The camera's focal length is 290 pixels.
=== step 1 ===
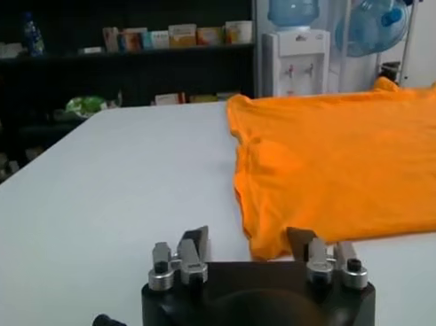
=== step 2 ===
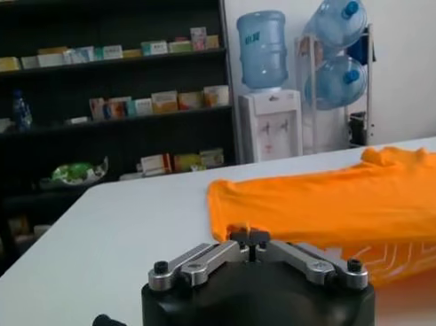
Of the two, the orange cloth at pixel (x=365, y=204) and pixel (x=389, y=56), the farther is pixel (x=389, y=56).
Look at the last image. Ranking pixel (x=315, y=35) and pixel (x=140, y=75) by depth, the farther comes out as pixel (x=140, y=75).
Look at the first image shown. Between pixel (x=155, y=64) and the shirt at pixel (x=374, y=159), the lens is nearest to the shirt at pixel (x=374, y=159).
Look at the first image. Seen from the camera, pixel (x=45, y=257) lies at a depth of 23.7 cm.
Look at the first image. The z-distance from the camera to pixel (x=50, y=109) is 181.0 cm.
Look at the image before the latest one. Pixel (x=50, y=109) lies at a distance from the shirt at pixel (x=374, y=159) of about 192.1 cm.
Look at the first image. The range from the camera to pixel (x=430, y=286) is 17.8 cm.
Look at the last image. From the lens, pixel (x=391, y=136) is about 204.7 cm away.
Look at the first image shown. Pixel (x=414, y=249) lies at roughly 20.8 cm from the camera.
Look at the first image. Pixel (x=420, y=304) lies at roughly 16.7 cm from the camera.
